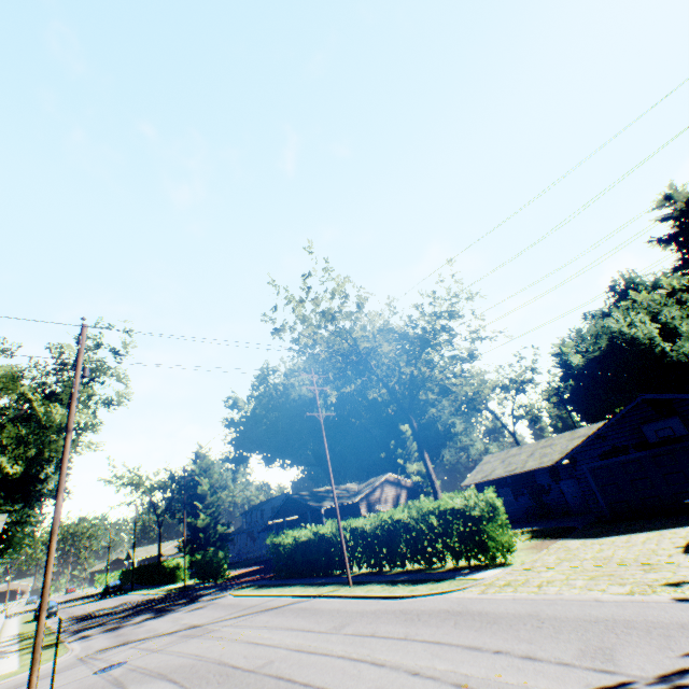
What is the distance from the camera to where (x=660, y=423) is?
59.1 ft

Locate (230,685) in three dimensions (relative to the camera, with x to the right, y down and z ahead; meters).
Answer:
(-2.92, 8.75, 8.85)

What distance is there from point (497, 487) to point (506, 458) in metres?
3.37

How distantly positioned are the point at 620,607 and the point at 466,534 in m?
7.82

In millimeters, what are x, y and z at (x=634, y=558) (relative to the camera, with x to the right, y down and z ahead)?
(9771, 7197, 11602)

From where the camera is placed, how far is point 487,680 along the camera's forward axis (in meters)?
6.39

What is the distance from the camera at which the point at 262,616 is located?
15641 millimetres

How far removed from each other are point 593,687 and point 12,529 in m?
60.0

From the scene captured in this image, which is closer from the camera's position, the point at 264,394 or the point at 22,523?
the point at 22,523

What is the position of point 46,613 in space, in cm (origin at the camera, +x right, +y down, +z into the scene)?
(-847, 764, 980)

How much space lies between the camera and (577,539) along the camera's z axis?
16297 mm

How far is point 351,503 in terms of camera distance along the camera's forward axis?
38312 millimetres

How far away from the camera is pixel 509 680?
20.4 feet

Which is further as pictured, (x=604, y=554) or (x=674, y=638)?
(x=604, y=554)

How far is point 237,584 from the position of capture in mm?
29203

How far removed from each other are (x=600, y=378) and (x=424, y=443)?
1258 inches

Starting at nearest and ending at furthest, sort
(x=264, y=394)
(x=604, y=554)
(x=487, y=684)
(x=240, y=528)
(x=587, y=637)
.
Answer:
(x=487, y=684)
(x=587, y=637)
(x=604, y=554)
(x=264, y=394)
(x=240, y=528)

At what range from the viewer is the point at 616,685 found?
545cm

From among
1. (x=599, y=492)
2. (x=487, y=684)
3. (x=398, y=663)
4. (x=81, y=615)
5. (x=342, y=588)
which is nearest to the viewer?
(x=487, y=684)

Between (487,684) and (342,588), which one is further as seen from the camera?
(342,588)

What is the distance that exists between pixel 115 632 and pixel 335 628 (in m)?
17.3

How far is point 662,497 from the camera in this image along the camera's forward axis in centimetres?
1786

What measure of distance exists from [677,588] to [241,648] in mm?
12732
